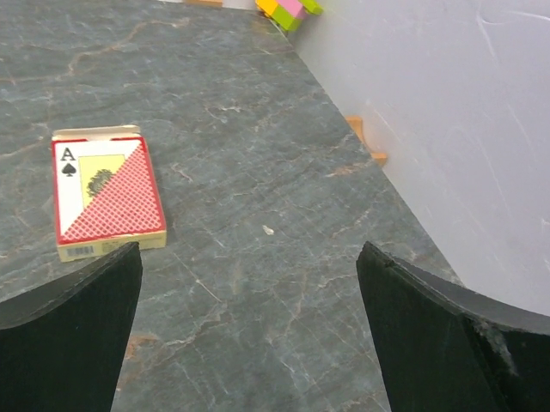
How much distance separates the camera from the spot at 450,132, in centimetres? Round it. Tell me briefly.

From the lens, the spot at 450,132 is about 36 cm away.

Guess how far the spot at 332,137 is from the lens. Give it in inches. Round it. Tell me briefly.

The estimated depth of the spot at 332,137 from the camera is 15 in.

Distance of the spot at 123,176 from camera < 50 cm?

yes

